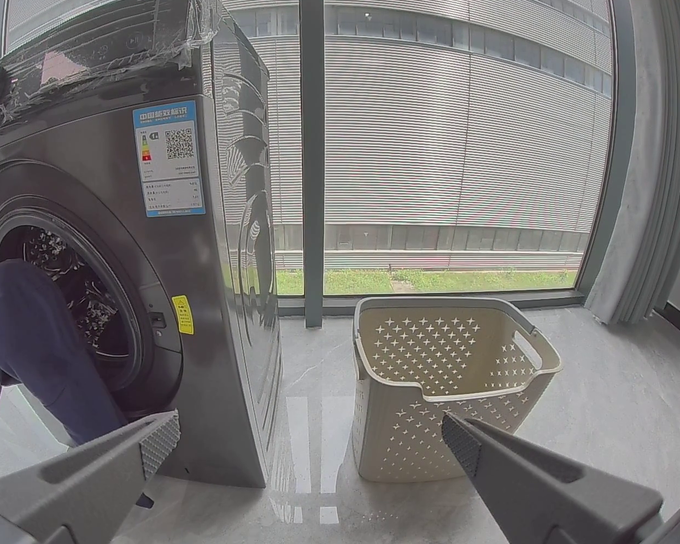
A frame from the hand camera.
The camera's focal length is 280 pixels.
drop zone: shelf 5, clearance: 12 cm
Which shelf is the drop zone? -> Shelf 5
From the camera, how far is the point at [110, 133]? Reply in plain English. -> About 209 mm from the camera.
For this image, determine the depth of the point at [145, 144]. Reply in plain English. -> Maybe 220 mm.
Looking at this photo, what's the depth of the laundry basket located at [455, 334]? Reply in plain English. -> It's about 671 mm away.
How far is the point at [132, 323] from me, looking through this camera? Reply in plain English. -> Its depth is about 314 mm.
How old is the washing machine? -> The photo can't show how old it is.
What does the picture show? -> A gripper's two jaws reach toward a dark front-loading washing machine with dark blue fabric at its open door and a beige basket on a shiny floor by a large window.
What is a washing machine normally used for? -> It is normally used for washing clothes and other fabrics.
